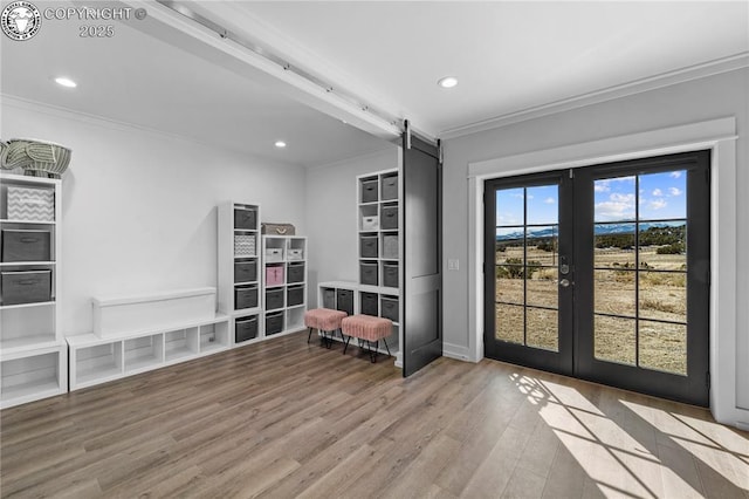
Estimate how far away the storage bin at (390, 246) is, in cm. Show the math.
Endpoints: (390, 235), (390, 259)
Physical span ≈ 30.1 cm
Span in the image = 259 - 235 = 24 px
Focal length ≈ 330 px
Distance = focal length * physical span / span in the image = 330 * 30.1 / 24 = 413.9 cm
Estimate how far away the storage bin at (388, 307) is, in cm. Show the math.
Endpoints: (393, 296), (393, 322)
Physical span ≈ 31.3 cm
Span in the image = 322 - 296 = 26 px
Distance = focal length * physical span / span in the image = 330 * 31.3 / 26 = 397.3 cm
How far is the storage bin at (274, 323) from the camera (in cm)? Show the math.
Endpoints: (274, 312), (274, 334)
Physical span ≈ 32.7 cm
Span in the image = 334 - 312 = 22 px
Distance = focal length * physical span / span in the image = 330 * 32.7 / 22 = 490.5 cm
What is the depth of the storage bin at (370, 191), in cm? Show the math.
Endpoints: (370, 178), (370, 202)
Physical span ≈ 31.9 cm
Span in the image = 202 - 178 = 24 px
Distance = focal length * physical span / span in the image = 330 * 31.9 / 24 = 438.6 cm
